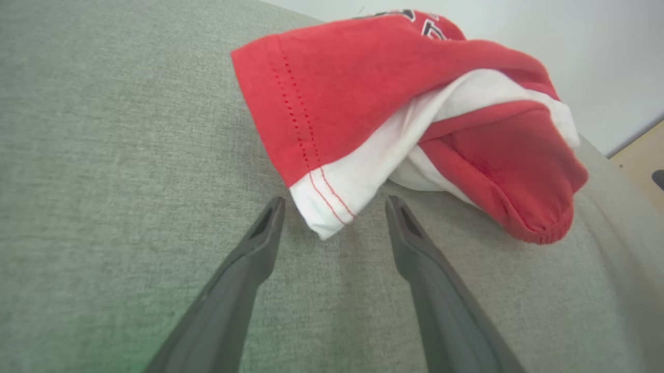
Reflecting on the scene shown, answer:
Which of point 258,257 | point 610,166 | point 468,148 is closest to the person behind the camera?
point 258,257

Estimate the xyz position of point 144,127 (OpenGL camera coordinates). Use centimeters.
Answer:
(-8.9, 3.5, -11.7)

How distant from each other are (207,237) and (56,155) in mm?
70

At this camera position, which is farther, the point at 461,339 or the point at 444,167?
the point at 444,167

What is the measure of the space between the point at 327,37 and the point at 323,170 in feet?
0.16

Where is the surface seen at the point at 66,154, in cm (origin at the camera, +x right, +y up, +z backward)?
(-10.9, 1.9, -9.8)

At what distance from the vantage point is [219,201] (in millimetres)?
111

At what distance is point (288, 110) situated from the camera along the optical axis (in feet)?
0.29

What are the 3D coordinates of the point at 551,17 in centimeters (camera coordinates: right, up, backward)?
(52.8, 43.6, -56.1)

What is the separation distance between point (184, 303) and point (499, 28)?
78.8 cm

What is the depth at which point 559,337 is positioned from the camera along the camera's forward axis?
5.69 inches

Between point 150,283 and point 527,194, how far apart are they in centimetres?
18.2

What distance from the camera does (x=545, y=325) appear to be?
14.5 cm

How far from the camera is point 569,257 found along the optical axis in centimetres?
18.7

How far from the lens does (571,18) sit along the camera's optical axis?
0.57 metres

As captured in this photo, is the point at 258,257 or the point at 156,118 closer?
the point at 258,257

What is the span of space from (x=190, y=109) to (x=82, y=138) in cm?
4.9

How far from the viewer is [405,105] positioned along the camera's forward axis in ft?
0.35

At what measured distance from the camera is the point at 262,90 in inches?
3.47

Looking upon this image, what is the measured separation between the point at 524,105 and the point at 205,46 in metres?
0.20

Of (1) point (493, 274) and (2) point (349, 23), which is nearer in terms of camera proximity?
(2) point (349, 23)

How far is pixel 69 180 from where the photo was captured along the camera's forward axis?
0.09 metres

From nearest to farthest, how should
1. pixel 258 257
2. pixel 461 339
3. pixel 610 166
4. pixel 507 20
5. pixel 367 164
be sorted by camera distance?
pixel 461 339 → pixel 258 257 → pixel 367 164 → pixel 610 166 → pixel 507 20
